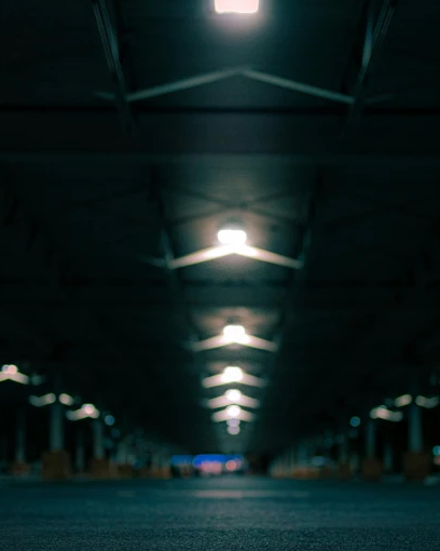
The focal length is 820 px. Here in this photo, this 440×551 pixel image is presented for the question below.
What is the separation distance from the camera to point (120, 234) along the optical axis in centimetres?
1875

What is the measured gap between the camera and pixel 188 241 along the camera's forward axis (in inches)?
760

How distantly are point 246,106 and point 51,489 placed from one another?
12639mm

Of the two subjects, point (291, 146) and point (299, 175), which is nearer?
point (291, 146)

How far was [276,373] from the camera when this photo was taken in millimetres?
40327

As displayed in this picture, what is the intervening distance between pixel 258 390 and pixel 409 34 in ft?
122

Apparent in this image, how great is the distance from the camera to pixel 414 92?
12.5 meters

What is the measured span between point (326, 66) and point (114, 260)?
34.0 ft

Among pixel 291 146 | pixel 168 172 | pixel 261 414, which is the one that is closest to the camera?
pixel 291 146

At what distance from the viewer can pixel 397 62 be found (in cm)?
1196

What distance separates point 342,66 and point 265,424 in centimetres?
6028

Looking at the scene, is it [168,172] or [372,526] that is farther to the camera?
[168,172]

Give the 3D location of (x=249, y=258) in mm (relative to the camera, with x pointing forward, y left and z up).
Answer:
(20806, -752, 420)

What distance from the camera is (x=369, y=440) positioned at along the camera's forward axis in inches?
2135

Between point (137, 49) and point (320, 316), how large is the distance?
17398 mm

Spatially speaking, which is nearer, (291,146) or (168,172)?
(291,146)

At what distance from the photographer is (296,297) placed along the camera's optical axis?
73.7 ft

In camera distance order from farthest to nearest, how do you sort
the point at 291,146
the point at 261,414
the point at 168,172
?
the point at 261,414, the point at 168,172, the point at 291,146

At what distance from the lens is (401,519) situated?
292 inches

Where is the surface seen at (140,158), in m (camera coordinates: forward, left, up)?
(12.69, 1.21, 1.79)

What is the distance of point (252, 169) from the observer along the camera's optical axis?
591 inches

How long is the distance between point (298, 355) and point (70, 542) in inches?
1228

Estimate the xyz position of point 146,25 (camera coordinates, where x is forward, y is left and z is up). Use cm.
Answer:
(1139, 101, 340)
